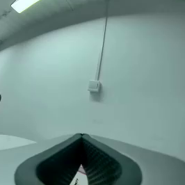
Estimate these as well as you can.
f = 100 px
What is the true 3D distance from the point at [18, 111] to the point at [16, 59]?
988 mm
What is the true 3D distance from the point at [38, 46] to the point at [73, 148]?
1641 mm
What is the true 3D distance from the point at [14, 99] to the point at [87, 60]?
1133 mm
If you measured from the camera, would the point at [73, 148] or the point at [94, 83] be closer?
the point at [73, 148]
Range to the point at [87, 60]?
947 mm
